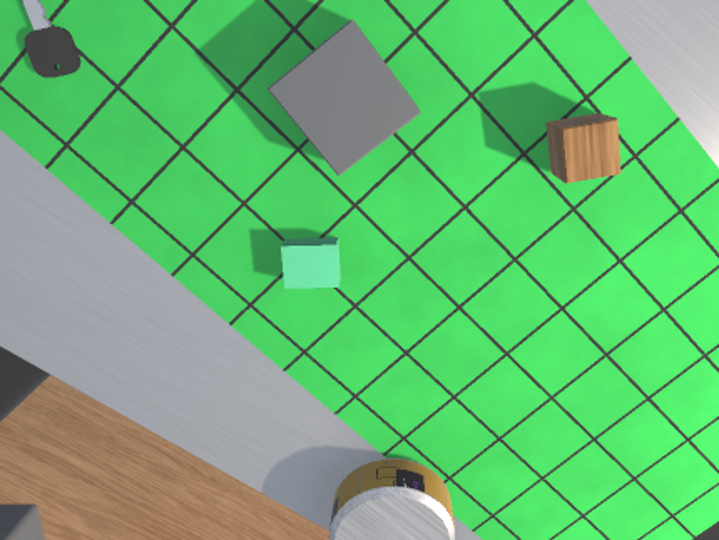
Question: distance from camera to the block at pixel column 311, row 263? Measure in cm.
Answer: 33.5 cm.

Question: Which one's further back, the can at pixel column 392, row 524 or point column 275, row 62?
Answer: The can at pixel column 392, row 524.

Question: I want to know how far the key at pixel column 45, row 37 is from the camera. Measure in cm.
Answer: 30.5 cm.

